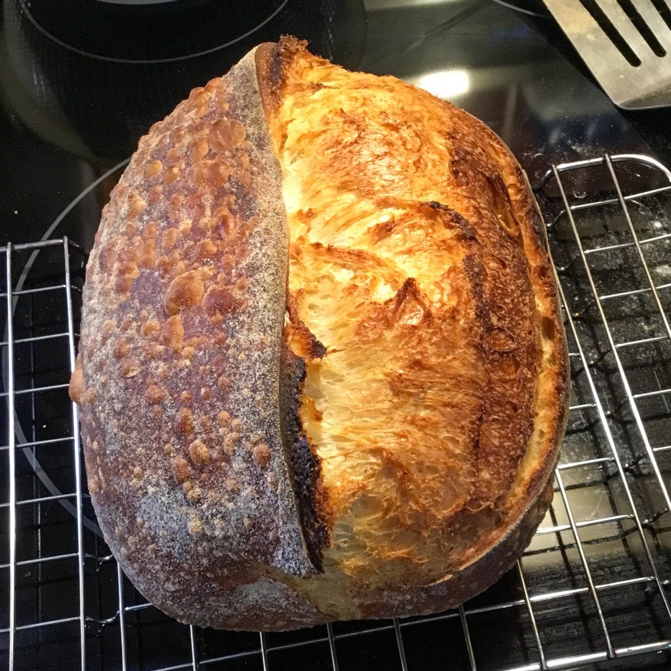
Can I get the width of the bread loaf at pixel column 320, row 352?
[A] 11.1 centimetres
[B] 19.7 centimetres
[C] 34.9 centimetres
[B]
